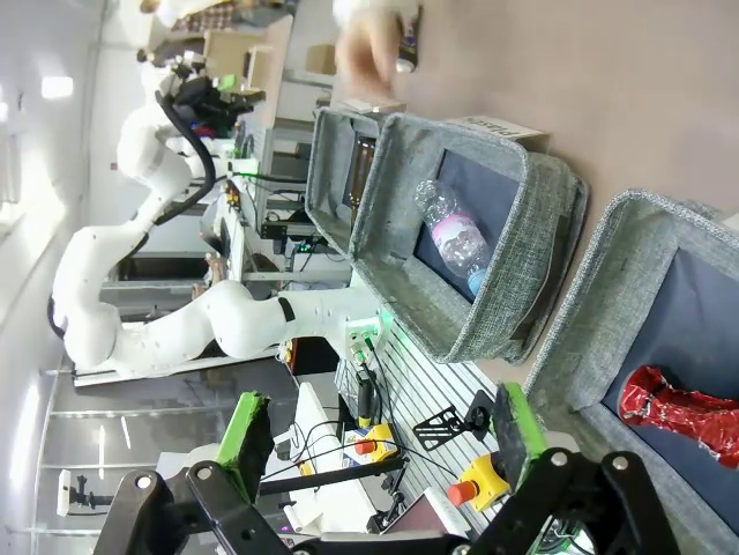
Prompt: Ranking the surface at [274, 371] and the surface at [223, 534] by distance from the camera, which comes out farther?
Response: surface at [274, 371]

Prompt: I want the one farther from the camera, the surface at [693, 302] or the surface at [315, 249].
Response: surface at [315, 249]

Prompt: Looking at this photo, what's the depth of the surface at [49, 140] (metres)?
Response: 2.82

Prompt: What depth would a depth sensor at the camera report for the surface at [258, 242] (metres)?
Response: 2.47

Prompt: Could you work out the distance between the surface at [274, 371] and the surface at [223, 534] (metres)?
Response: 3.94

Prompt: Tell me the distance from the viewpoint to the surface at [587, 168]. Use metres.
Response: 0.36

Prompt: Judging from the image, how far is the surface at [49, 140] from the surface at [258, 242] (metres)?
Response: 2.46

